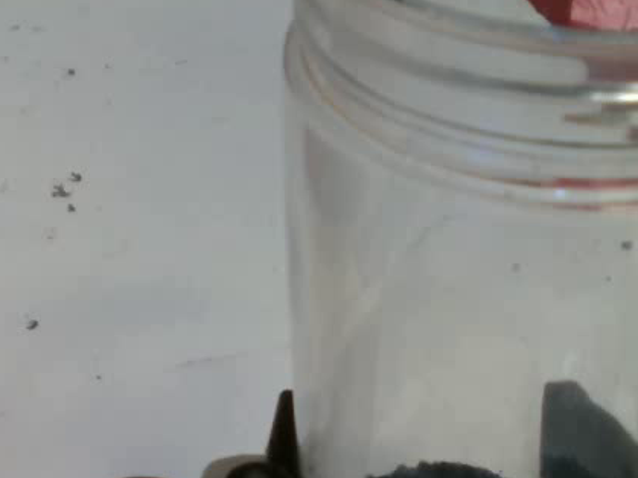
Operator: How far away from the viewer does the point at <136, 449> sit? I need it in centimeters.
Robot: It's 27.1 cm away.
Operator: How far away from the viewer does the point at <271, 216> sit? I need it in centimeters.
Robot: It's 35.6 cm away.
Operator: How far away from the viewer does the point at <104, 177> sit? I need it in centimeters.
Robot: It's 37.4 cm away.
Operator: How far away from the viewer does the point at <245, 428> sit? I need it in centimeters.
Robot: It's 27.8 cm away.
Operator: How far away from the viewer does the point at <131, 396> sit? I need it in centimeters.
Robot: It's 28.7 cm away.
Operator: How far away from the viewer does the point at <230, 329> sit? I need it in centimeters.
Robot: It's 31.0 cm away.
